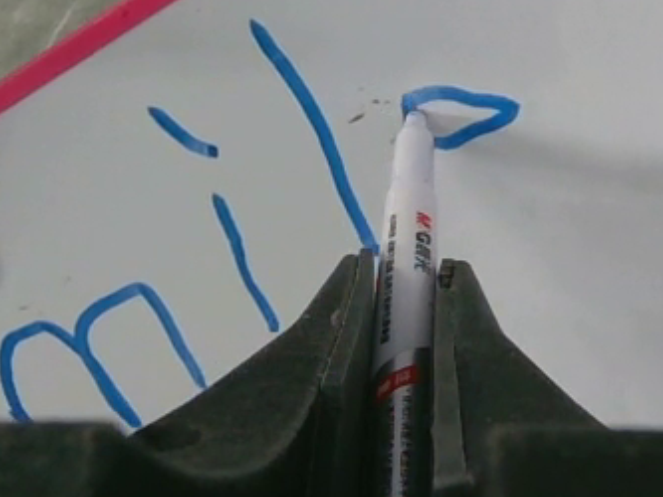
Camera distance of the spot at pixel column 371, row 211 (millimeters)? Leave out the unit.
199
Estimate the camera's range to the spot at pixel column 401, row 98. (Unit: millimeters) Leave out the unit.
181
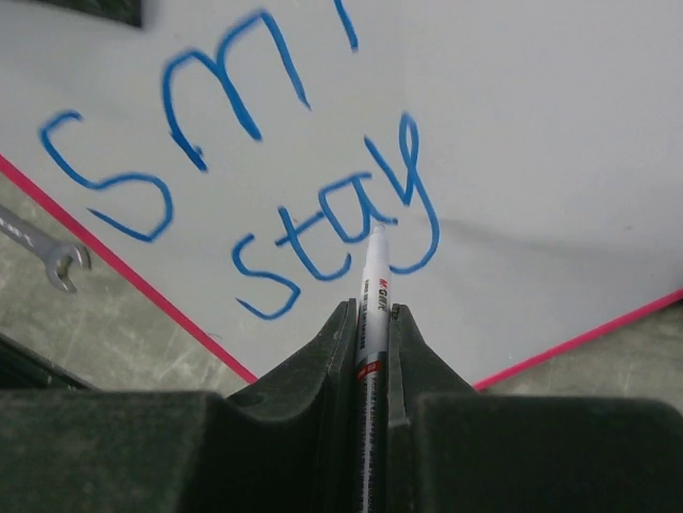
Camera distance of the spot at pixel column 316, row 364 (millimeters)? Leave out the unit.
90
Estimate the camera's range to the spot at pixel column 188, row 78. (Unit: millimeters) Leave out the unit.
179
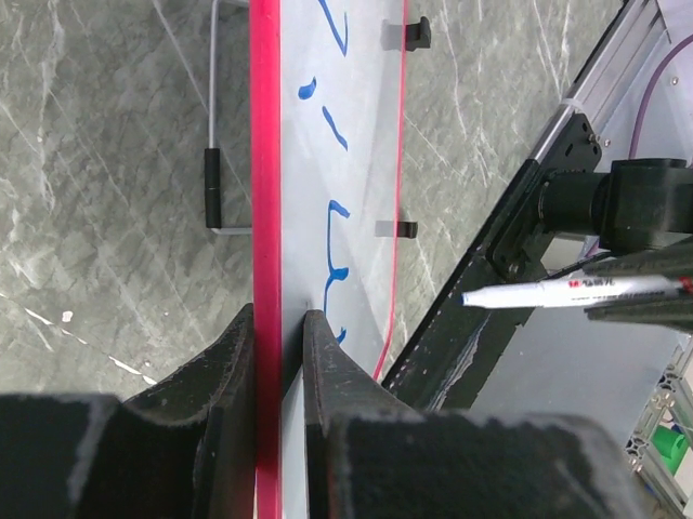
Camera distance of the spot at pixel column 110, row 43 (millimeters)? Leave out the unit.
262
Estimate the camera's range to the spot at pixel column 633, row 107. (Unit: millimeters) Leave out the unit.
601
